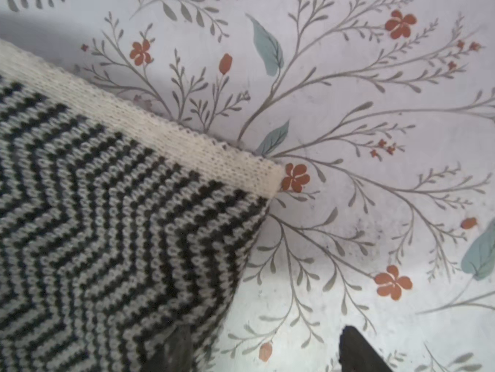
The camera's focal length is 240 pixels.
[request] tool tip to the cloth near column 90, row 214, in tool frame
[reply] The cloth near column 90, row 214 is 9.6 centimeters to the left, 2.3 centimeters up and 5.2 centimeters forward.
